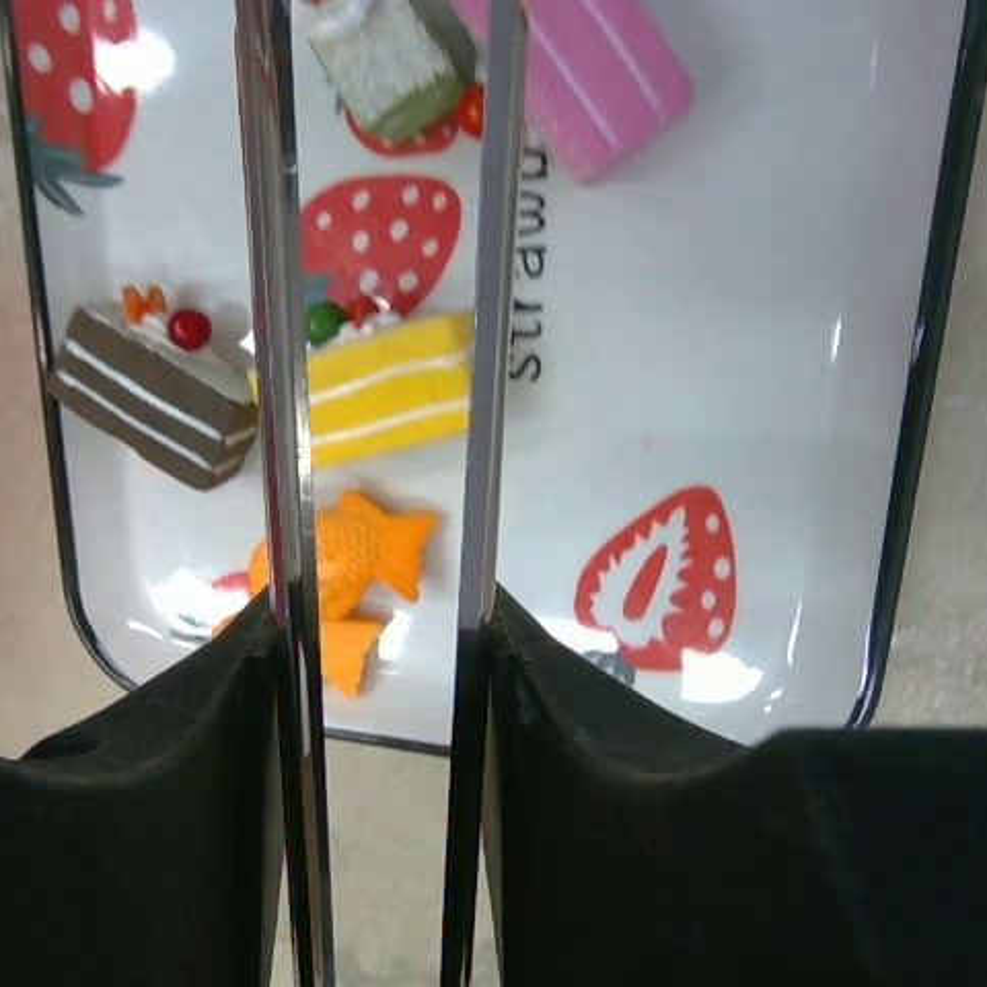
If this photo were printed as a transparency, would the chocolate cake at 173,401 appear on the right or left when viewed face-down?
right

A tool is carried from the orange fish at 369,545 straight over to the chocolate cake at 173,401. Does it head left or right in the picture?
left

